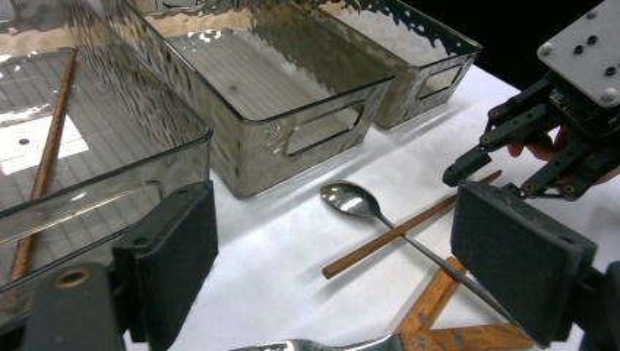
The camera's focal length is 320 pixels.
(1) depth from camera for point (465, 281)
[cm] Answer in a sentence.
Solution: In this image, the depth of point (465, 281) is roughly 22 cm.
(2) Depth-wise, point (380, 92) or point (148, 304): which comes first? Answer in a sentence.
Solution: From the camera's viewpoint, the closer of point (380, 92) and point (148, 304) is point (148, 304).
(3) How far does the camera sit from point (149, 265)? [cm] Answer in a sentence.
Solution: From the viewpoint of this photo, point (149, 265) is 6 cm away.
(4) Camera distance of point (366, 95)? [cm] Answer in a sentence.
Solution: The distance from the camera to point (366, 95) comes out to 25 cm.
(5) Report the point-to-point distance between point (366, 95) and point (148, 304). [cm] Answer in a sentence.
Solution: The distance of point (366, 95) from point (148, 304) is about 22 cm.
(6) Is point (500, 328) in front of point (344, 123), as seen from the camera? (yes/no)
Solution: Yes
